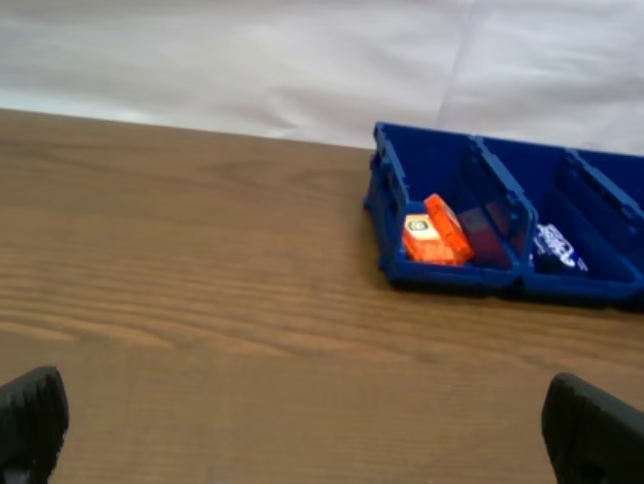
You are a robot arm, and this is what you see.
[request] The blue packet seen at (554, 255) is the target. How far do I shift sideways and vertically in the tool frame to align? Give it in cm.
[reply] Right: 19.4 cm; down: 13.2 cm.
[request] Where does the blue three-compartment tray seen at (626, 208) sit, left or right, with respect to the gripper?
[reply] Right.
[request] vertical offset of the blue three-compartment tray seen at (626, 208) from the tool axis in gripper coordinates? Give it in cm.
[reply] Down: 9.5 cm.
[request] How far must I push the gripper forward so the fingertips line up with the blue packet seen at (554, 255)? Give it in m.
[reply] 0.288 m.
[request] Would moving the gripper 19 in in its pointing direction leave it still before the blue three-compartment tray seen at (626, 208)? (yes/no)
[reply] No.
